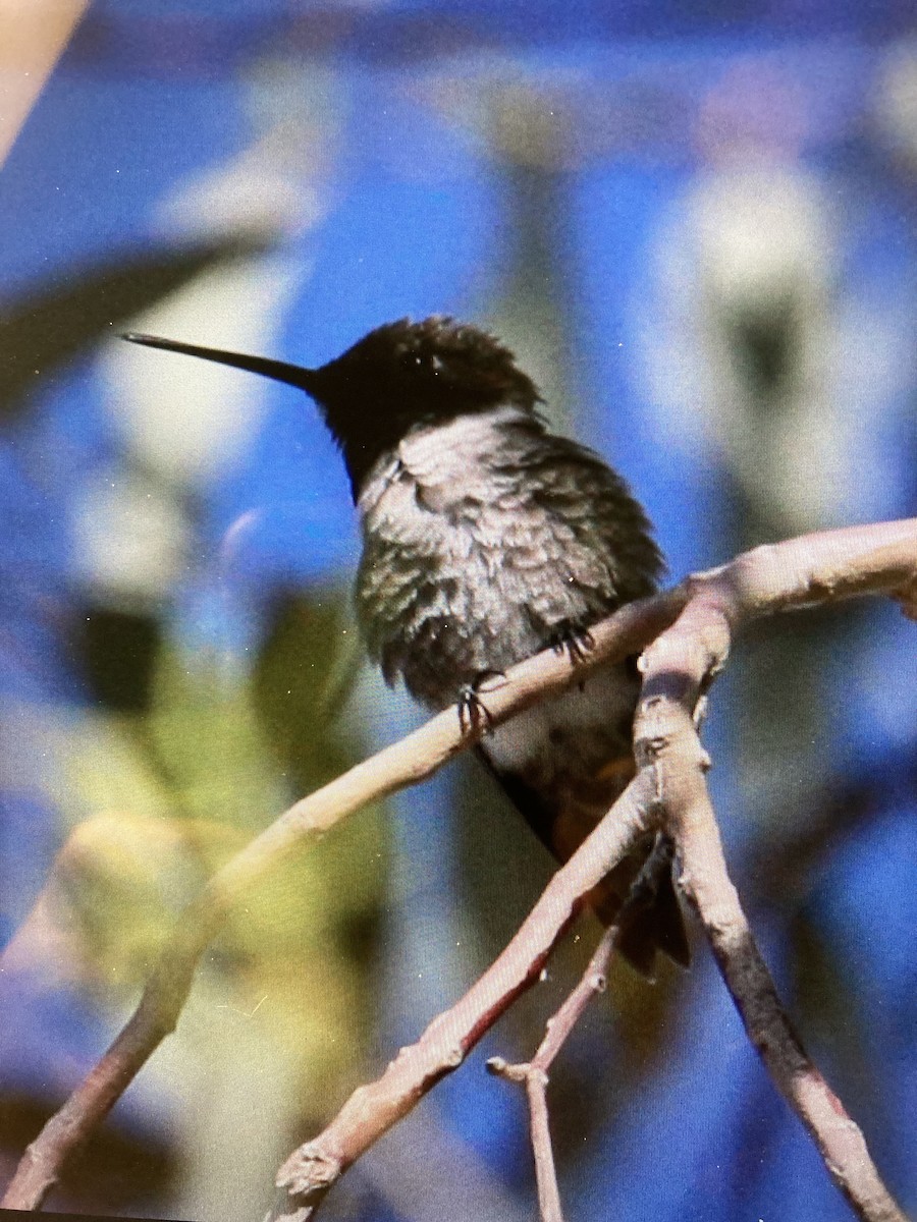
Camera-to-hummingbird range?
192 millimeters
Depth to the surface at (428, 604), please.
192 millimeters
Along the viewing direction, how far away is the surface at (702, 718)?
186 millimeters
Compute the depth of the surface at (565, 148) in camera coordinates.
197 millimeters
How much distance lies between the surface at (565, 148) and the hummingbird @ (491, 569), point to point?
43 millimeters
